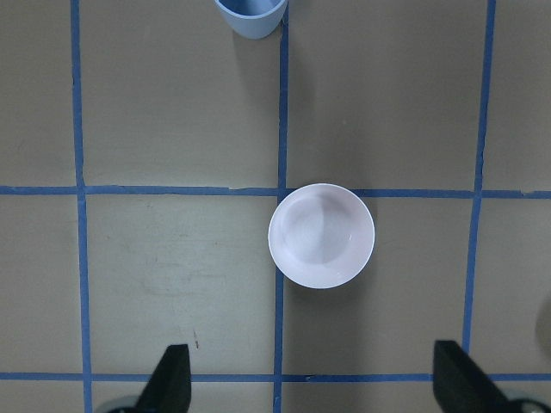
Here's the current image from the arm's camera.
Edge to edge, how wide is the pale pink bowl seen at [322, 236] in centimeters?
=> 12.1
what depth is the pale pink bowl seen at [322, 236] at
In centimeters, please.
=> 48.7
